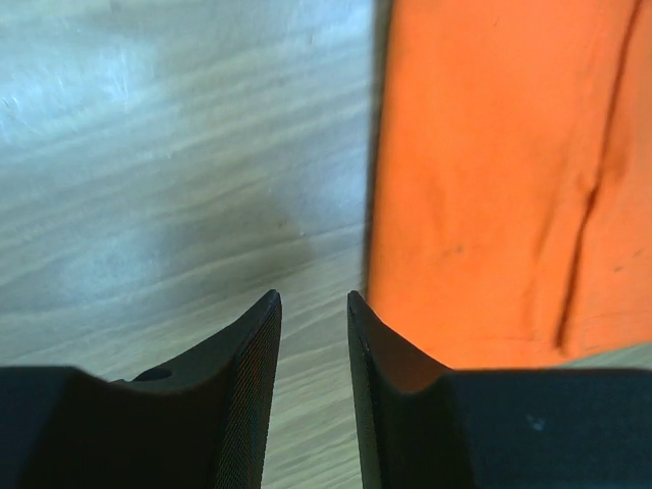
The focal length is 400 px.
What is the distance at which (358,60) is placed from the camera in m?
0.15

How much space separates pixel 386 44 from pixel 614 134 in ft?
0.41

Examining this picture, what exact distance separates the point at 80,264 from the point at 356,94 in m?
0.12

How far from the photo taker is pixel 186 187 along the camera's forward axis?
0.15 m

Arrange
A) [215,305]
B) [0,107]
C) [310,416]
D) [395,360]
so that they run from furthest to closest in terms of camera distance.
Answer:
1. [310,416]
2. [215,305]
3. [0,107]
4. [395,360]

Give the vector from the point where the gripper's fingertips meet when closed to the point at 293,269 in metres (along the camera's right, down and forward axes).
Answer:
(-0.009, -0.010, 0.024)

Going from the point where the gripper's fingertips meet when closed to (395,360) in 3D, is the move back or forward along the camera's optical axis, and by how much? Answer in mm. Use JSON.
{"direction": "back", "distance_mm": 67}

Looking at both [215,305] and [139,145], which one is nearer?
[139,145]

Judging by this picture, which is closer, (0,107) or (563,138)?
(0,107)

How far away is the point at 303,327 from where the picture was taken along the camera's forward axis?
0.609 ft

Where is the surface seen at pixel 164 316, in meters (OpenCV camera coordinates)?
(-0.069, 0.028, 0.166)

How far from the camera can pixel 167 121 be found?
0.458 ft

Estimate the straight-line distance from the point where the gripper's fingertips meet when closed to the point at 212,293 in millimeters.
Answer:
47

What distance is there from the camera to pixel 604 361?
0.842ft

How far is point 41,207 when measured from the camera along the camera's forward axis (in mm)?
139

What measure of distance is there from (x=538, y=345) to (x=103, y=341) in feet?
0.73

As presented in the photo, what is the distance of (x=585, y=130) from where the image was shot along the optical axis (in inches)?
7.33

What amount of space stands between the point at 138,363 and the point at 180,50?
0.13m

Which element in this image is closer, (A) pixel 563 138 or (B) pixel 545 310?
(A) pixel 563 138

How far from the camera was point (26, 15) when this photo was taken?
0.392 feet

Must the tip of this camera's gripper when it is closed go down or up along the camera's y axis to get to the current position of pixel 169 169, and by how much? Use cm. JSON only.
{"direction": "up", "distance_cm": 4.8}

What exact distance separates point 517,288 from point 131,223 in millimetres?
187

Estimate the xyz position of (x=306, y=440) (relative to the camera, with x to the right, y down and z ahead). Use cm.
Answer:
(-1.2, 10.2, 21.3)

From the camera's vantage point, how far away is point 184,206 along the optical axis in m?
0.15

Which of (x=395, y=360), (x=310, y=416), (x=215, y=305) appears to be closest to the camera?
(x=395, y=360)

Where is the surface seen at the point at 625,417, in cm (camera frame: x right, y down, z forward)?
(2.3, 1.3, 3.1)

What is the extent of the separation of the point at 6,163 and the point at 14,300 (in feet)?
0.17
